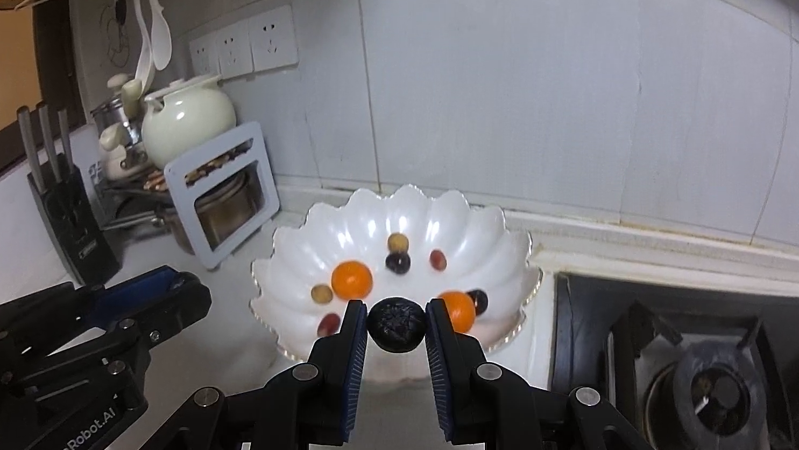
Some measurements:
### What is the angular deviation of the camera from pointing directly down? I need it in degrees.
58

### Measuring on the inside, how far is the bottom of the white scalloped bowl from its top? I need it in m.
0.060

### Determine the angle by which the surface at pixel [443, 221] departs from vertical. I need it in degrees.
41

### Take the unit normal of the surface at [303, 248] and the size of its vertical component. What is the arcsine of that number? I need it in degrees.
39

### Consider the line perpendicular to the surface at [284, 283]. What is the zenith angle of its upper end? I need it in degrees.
55

